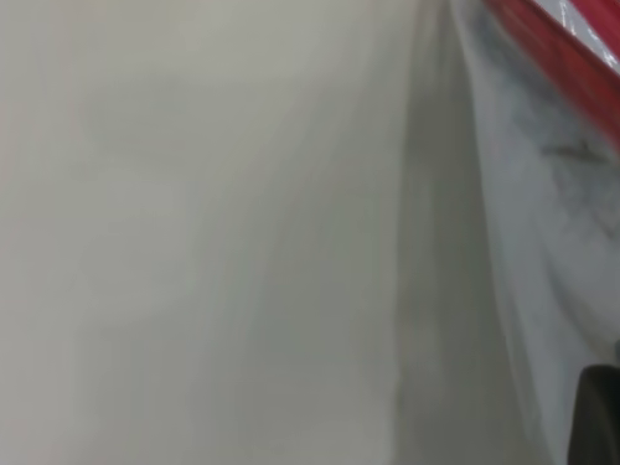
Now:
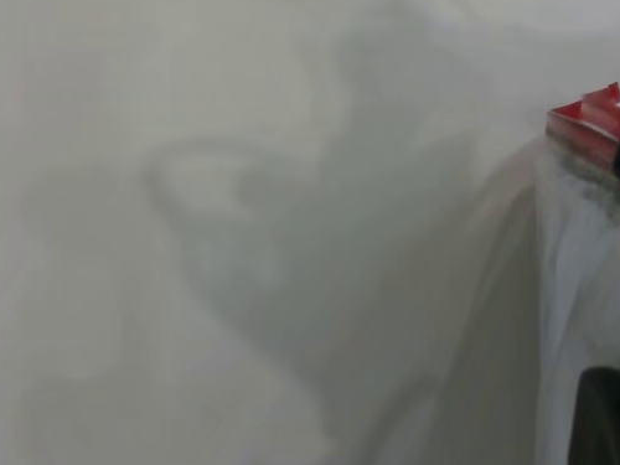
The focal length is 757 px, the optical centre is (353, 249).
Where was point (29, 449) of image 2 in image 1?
[119, 180]
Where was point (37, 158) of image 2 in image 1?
out of view
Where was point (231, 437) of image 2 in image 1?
[288, 131]
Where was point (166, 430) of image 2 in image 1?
[230, 139]
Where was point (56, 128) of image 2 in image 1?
out of view
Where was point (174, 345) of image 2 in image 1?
[213, 70]
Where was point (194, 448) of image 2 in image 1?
[258, 147]
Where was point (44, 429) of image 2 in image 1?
[126, 163]
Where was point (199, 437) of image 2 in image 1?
[260, 137]
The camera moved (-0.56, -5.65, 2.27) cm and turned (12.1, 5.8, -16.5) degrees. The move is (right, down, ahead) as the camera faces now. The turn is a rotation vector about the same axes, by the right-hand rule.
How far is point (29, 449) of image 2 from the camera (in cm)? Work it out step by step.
Match in image 1: (119, 180)
Lens distortion: small
With the camera's turn undone = (119, 180) rotated by (-12.1, -5.8, 16.5) degrees = (42, 262)
Parallax in y = 262 - 449 = -187 px
Pixels from centre = 262 - 249 = 13 px
Depth = (focal length * move down - pixels from centre * move ahead) / parallax = (757 * (-5.65) - 13 * 2.27) / (-187) = (-4277.05 - 29.51) / (-187) = -4306.56 / (-187) = 23.0 cm
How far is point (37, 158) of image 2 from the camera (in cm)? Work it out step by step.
Match in image 1: out of view, so can't triangulate
Depth: about 28.5 cm
